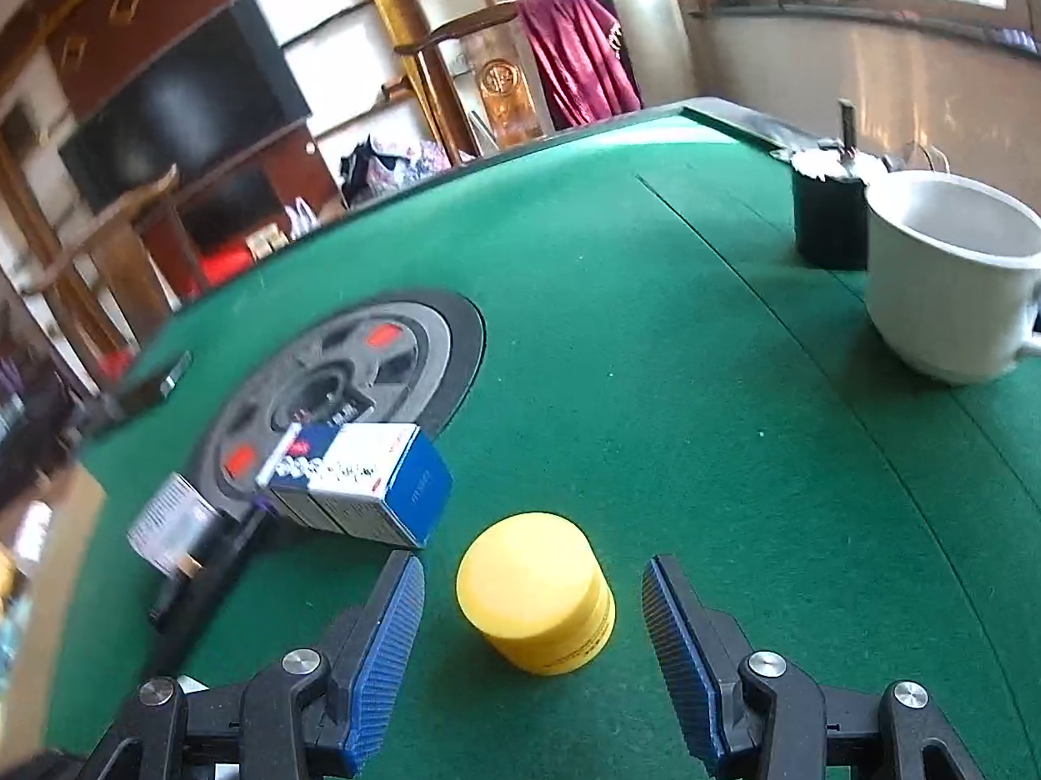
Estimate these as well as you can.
the yellow jar, width
Use metres.
0.037

Tell me how far into the scene the yellow jar sits, measured from the camera. Use metres.
0.127

